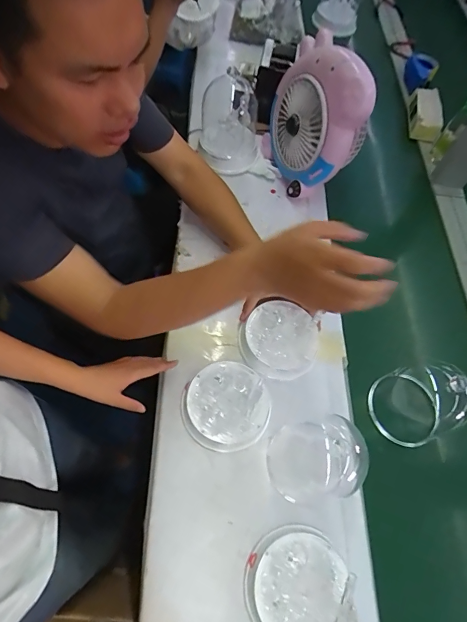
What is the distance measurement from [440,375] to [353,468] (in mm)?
205

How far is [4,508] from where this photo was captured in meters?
0.40

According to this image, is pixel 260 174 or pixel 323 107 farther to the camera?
pixel 260 174

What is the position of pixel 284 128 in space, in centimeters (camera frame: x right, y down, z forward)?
(11.6, -41.3, 86.6)

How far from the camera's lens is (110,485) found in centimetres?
109.9

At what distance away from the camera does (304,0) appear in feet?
5.01

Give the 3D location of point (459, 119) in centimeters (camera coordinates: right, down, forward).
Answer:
(50.9, -43.3, 86.3)

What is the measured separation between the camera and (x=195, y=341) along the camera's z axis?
2.365 feet

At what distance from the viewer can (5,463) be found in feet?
1.37

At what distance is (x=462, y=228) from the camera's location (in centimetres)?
93.3

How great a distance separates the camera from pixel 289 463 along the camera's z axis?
24.79 inches

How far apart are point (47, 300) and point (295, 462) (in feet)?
1.53

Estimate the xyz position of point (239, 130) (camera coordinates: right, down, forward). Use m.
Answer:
(0.015, -0.454, 0.963)

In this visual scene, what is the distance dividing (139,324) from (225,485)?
0.29m

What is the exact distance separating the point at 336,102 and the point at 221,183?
27.0cm

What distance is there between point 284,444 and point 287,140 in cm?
65.0

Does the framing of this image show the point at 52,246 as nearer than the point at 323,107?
Yes

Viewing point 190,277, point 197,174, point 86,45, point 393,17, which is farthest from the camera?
point 393,17

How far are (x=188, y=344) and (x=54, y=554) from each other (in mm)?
370

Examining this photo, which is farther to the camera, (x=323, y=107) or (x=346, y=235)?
(x=323, y=107)

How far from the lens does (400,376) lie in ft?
2.35

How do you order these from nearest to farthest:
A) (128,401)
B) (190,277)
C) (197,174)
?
(190,277)
(128,401)
(197,174)

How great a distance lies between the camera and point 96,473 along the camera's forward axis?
1.10 m
